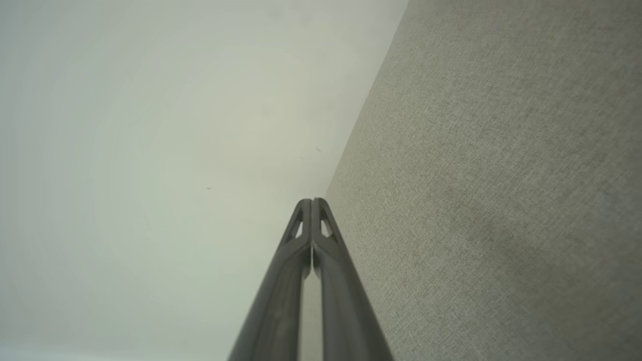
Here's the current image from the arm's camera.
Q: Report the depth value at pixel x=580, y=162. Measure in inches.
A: 4.6 inches
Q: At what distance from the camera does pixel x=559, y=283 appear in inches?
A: 4.5 inches
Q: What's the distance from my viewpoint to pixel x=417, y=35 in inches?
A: 12.0 inches
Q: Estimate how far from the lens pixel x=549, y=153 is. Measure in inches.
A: 5.1 inches
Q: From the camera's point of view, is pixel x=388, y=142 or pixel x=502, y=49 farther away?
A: pixel x=388, y=142
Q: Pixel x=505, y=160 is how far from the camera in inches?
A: 6.0 inches
